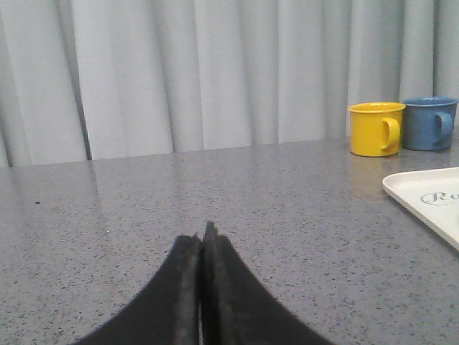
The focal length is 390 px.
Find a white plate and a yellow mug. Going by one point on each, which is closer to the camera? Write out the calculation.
White plate: at (428, 192), depth ~ 42.3 cm
Yellow mug: at (376, 122), depth ~ 54.8 cm
Comparison: 42.3 < 54.8
Closer: white plate
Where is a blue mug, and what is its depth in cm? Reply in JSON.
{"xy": [428, 120], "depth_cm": 55.2}
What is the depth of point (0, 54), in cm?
68.3
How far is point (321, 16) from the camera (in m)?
0.65
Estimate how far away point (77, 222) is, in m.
0.45
